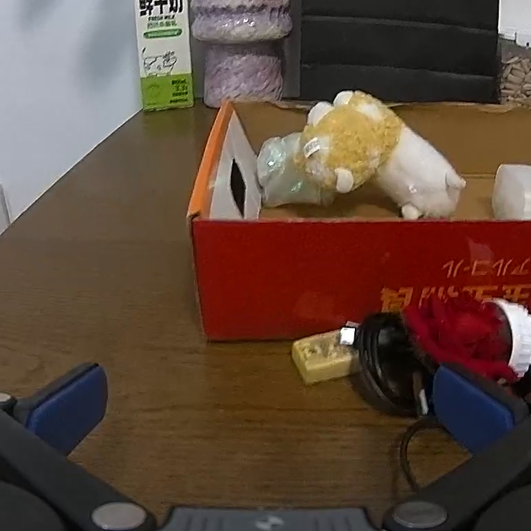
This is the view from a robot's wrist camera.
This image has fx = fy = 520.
Q: If only the left half of the picture were kept, would the part of the open red cardboard box at 413,261 be cropped out? Return JSON.
A: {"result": "yes"}
Q: Reading the photo as a north-up map, which of the yellow-and-white plush toy at 372,158 or the small yellow block at 322,359 would you reach first when walking in from its northern edge? Return JSON.
A: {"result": "the yellow-and-white plush toy"}
Q: If you stood in front of the camera looking at it, would the open red cardboard box at 413,261 be on your left? Return JSON.
A: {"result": "yes"}
Q: Which border of the image, left or right, is nearer to the yellow-and-white plush toy at 372,158? Return JSON.
A: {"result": "right"}
